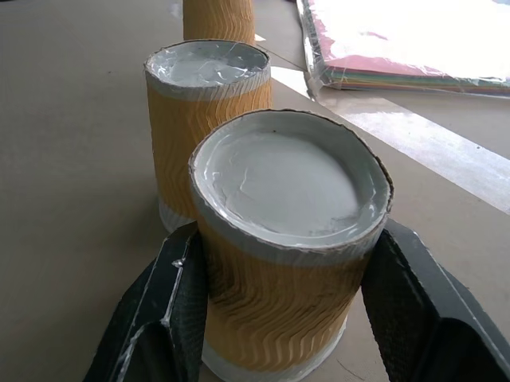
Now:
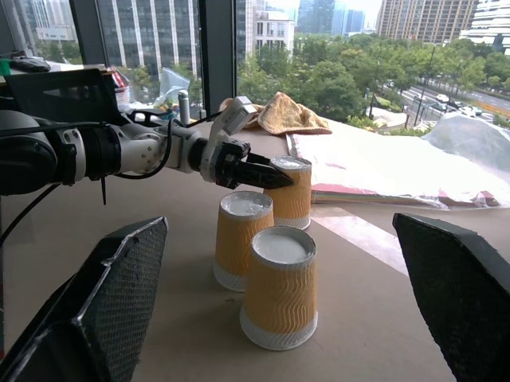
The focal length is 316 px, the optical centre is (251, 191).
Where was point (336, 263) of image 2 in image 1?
hidden
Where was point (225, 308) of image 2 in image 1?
hidden
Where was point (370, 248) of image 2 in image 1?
[441, 166]
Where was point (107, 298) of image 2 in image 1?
on the gripper
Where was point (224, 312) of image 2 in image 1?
hidden
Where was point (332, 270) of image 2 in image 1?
hidden
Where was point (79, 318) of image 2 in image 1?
on the gripper
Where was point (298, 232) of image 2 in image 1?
[334, 131]
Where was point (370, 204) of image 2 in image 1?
[431, 94]
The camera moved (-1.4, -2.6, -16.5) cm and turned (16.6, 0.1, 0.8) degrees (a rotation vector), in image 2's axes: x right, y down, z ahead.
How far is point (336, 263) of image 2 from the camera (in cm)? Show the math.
Same point in image 1: hidden, so can't triangulate
Depth by eye ≈ 35.1 cm
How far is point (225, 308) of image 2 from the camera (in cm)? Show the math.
Same point in image 1: hidden, so can't triangulate
Depth by eye ≈ 29.7 cm
